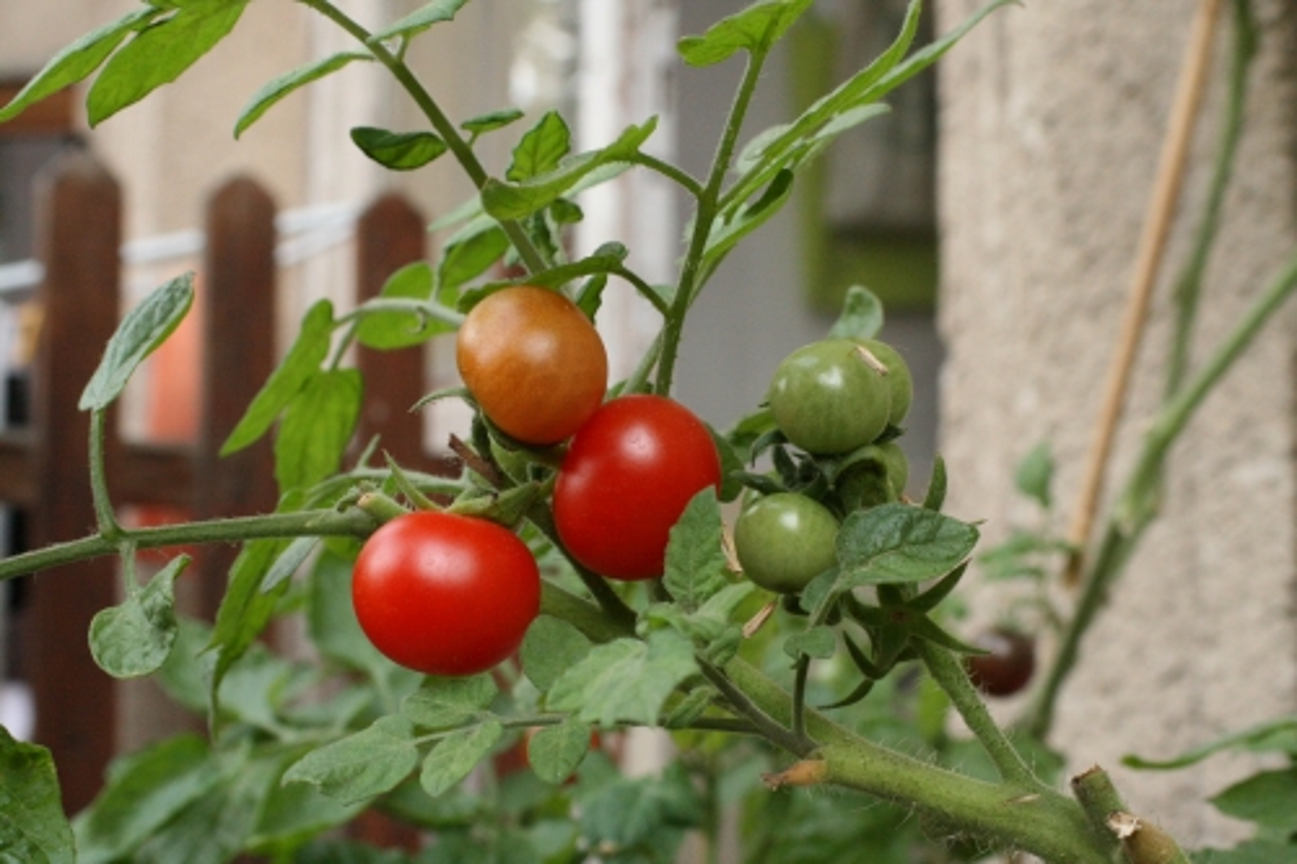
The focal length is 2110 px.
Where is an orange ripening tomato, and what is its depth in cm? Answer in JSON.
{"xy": [533, 364], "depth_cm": 38.7}
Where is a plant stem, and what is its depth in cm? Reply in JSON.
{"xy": [940, 784], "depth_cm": 40.7}
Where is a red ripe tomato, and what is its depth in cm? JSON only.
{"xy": [444, 592], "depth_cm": 38.8}
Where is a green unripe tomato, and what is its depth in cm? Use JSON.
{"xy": [828, 398], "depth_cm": 39.4}
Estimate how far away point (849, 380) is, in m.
0.394
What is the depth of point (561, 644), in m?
0.421
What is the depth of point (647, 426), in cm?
40.1
